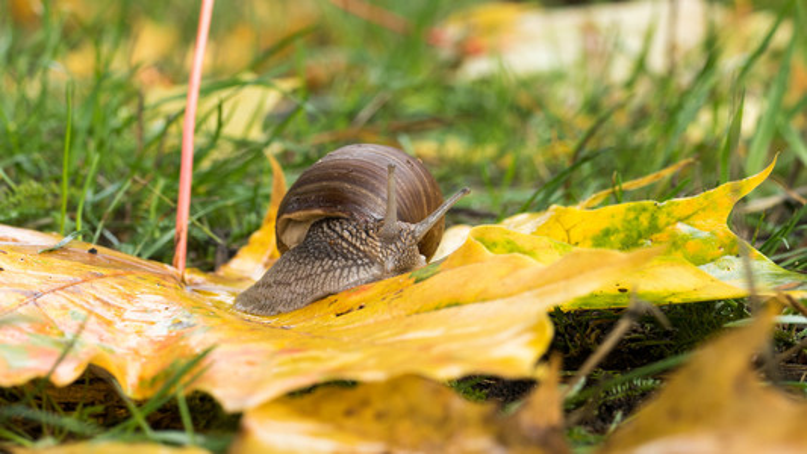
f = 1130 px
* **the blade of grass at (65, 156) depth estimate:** 34.7 cm.
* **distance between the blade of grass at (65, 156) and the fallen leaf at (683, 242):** 18.6 cm.
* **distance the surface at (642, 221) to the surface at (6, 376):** 16.2 cm.
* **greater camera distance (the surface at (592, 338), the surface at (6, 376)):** The surface at (592, 338).
